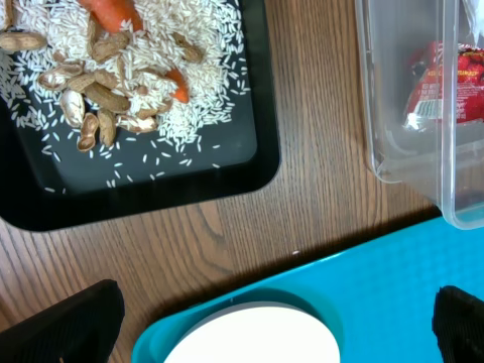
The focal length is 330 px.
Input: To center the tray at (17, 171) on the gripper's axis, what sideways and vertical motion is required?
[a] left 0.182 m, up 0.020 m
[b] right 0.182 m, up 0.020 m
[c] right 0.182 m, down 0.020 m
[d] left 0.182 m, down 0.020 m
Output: [d] left 0.182 m, down 0.020 m
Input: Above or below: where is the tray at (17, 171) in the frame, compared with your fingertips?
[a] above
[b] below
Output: [a] above
